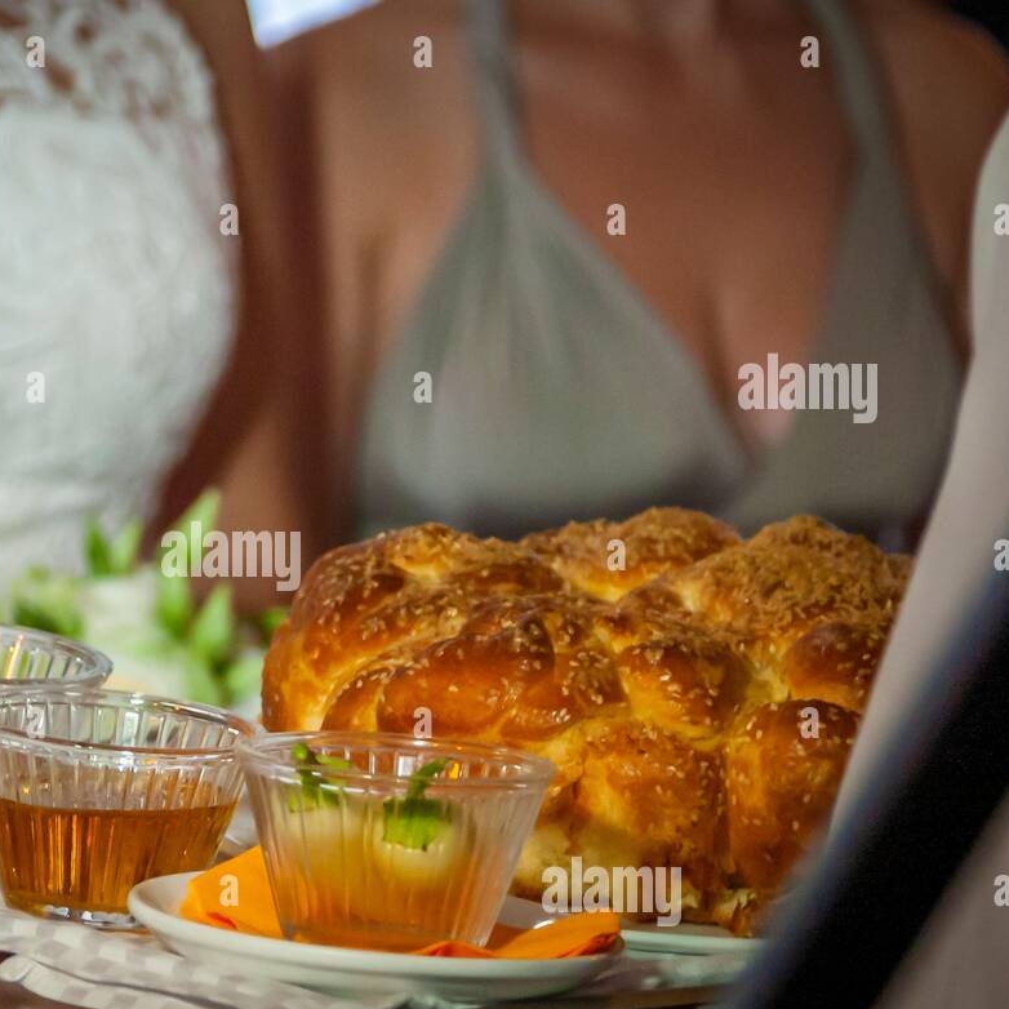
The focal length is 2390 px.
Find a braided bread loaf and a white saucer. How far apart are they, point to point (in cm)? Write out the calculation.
Braided bread loaf: at (616, 680), depth: about 75.7 cm
White saucer: at (359, 961), depth: about 63.2 cm
Gap in the image plane: about 11.3 cm
Depth gap = 75.7 - 63.2 = 12.5 cm
Straight-line distance = sqrt(gap in the image plane^2 + depth gap^2) = sqrt(11.3^2 + 12.5^2) = 16.9 cm
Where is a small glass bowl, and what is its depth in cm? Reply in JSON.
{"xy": [389, 836], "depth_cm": 68.2}
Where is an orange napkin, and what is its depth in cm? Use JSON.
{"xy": [498, 945], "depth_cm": 69.7}
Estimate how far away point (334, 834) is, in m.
0.68
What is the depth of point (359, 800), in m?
0.68
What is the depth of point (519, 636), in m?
0.75
